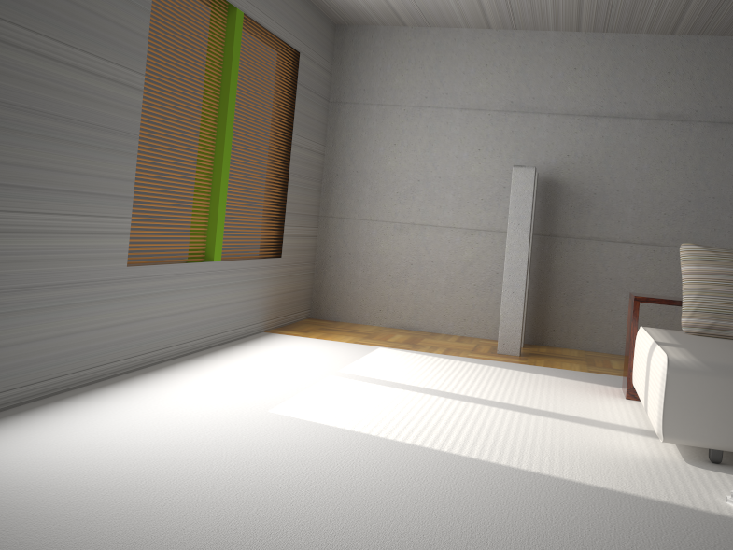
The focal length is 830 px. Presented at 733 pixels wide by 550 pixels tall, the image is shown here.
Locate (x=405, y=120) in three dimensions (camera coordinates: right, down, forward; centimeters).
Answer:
(41, -160, 850)

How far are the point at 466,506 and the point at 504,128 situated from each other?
5616 millimetres

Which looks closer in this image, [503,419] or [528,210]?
[503,419]

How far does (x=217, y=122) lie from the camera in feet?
20.3

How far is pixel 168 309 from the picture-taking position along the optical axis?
5.62 m

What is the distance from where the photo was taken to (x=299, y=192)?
803 cm

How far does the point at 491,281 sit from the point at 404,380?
9.38ft

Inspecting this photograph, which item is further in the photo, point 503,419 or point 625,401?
point 625,401

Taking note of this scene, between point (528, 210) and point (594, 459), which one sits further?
point (528, 210)

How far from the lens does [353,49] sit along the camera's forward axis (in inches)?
338

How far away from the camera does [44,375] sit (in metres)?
4.34

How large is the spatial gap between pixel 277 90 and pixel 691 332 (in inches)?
172

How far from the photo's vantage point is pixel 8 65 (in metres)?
3.76

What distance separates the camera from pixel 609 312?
811 centimetres

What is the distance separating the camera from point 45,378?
4.35 meters

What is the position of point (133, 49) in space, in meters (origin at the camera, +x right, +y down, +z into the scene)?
(-1.37, -1.33, 4.78)

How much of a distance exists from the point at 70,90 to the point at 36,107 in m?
0.29

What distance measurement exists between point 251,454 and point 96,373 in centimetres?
155

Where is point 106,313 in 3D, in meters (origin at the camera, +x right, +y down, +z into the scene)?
(-1.51, 0.22, 4.86)

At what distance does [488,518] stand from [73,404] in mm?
2272

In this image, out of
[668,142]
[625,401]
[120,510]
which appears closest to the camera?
[120,510]

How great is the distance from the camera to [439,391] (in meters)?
5.48

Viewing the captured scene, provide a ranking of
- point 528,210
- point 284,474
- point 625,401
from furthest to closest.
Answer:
1. point 528,210
2. point 625,401
3. point 284,474
